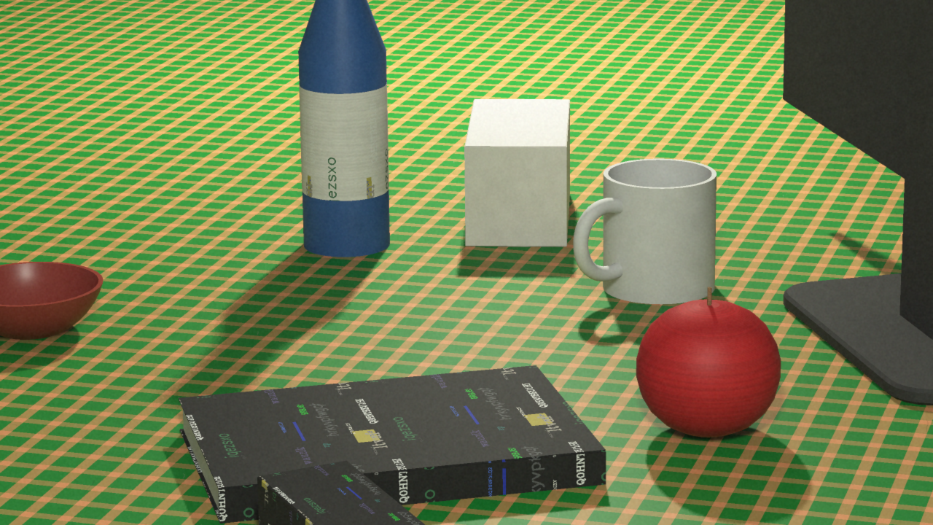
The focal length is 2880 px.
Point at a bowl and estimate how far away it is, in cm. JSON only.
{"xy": [44, 297], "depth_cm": 186.2}
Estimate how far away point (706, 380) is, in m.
1.59
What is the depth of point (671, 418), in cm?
161.5
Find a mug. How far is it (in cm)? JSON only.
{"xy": [653, 231], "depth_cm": 185.6}
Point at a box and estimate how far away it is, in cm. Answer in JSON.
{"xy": [517, 173], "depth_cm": 198.0}
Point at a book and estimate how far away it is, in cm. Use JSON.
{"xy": [396, 437], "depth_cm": 158.4}
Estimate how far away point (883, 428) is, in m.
1.65
